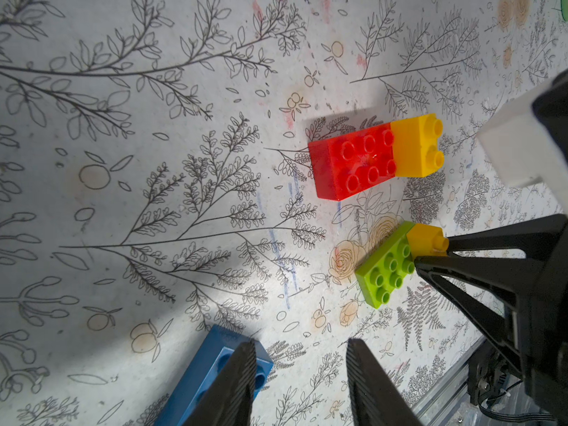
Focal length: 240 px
Should I advise someone starting from the blue brick at (221, 342) to search to the right in the image for the red rectangular plastic brick at (351, 160)?
A. yes B. no
Answer:
A
If I crop a thin strip at a time from the right side, which of the red rectangular plastic brick at (351, 160) or the blue brick at (221, 342) stays in the picture longer?
A. the red rectangular plastic brick B. the blue brick
Answer:
B
If pixel rows were numbered from the bottom of the photo upward, which of the lime-green studded brick at (387, 267) or the blue brick at (221, 342) would sit on a higher-numbered row?
A. the lime-green studded brick B. the blue brick
Answer:
A
Discarding the one that sits higher in the picture, which of the lime-green studded brick at (387, 267) or the blue brick at (221, 342) is kept?
A. the lime-green studded brick B. the blue brick
Answer:
B
